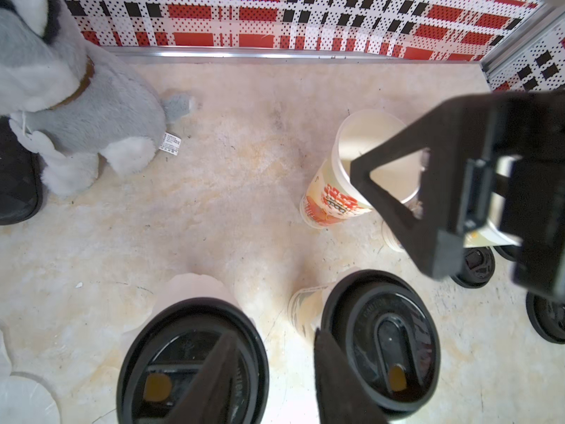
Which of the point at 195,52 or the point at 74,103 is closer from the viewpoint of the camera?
the point at 74,103

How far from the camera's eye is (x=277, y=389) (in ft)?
1.001

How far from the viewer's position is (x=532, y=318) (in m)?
0.409

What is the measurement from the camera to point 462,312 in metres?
0.389

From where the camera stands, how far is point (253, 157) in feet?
1.242

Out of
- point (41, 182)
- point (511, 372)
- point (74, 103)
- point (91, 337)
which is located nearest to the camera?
point (74, 103)

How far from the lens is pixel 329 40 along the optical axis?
19.19 inches

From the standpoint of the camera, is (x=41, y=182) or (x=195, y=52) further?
(x=195, y=52)

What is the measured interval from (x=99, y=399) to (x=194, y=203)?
0.237 m

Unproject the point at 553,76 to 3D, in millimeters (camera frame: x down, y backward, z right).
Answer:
(-262, -506, 556)

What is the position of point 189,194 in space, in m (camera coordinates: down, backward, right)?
(-0.024, -0.342, -0.135)

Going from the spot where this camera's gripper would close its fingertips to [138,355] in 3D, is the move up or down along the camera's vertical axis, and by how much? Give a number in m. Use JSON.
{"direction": "down", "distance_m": 0.030}

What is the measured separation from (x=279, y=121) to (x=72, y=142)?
0.282 metres

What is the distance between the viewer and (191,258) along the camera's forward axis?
1.054 feet

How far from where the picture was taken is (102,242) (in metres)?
0.303

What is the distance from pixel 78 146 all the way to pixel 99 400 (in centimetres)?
26.8

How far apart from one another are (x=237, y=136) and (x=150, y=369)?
1.049 feet

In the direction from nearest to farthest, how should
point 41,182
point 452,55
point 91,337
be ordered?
point 91,337 → point 41,182 → point 452,55

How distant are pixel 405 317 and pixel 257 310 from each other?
204mm

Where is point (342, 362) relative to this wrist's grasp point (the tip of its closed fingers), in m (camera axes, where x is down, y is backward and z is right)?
(-0.006, 0.020, 0.022)

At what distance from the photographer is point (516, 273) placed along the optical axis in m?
0.094

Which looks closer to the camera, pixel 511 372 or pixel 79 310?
pixel 79 310

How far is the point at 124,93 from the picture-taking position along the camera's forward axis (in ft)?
0.858

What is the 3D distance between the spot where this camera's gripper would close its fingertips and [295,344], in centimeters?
25.7

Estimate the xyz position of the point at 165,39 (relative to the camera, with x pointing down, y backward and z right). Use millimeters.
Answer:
(-290, -415, -210)

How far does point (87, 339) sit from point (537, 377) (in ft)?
2.125

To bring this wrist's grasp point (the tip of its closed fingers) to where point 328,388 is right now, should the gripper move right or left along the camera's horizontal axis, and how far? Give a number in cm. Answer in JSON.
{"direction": "right", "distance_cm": 1.7}
